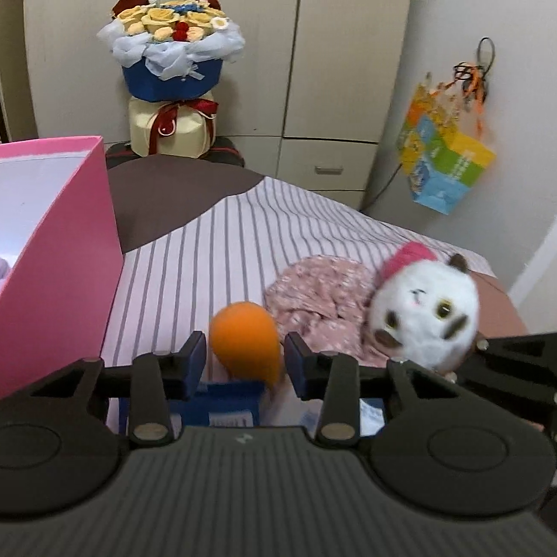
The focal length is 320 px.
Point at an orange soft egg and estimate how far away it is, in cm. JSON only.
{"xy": [244, 337], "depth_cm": 17.3}
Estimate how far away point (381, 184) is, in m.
0.988
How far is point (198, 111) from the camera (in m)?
0.583
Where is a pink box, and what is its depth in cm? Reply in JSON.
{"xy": [32, 204], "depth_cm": 19.8}
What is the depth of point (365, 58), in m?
0.717
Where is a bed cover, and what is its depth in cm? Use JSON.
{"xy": [208, 235], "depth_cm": 27.4}
